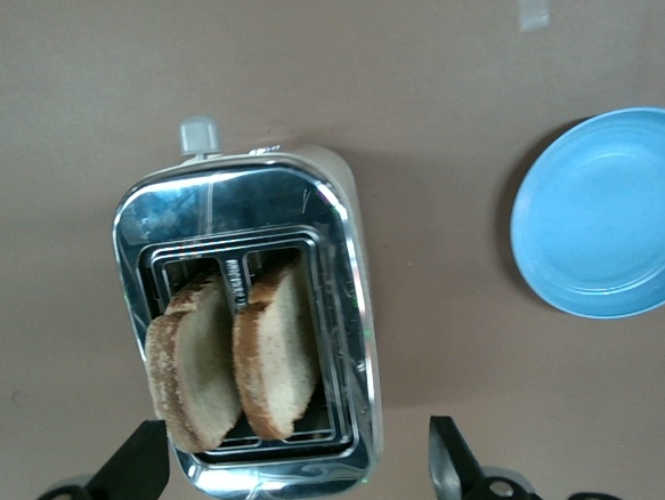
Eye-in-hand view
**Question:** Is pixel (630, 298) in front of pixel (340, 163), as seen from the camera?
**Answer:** no

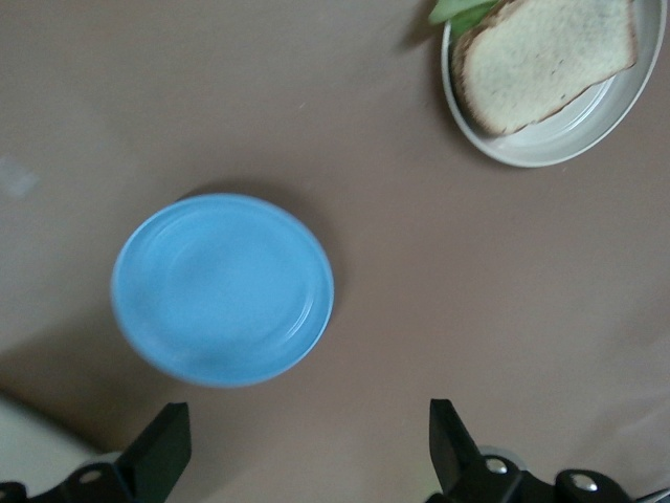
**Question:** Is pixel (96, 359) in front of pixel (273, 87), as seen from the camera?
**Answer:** no

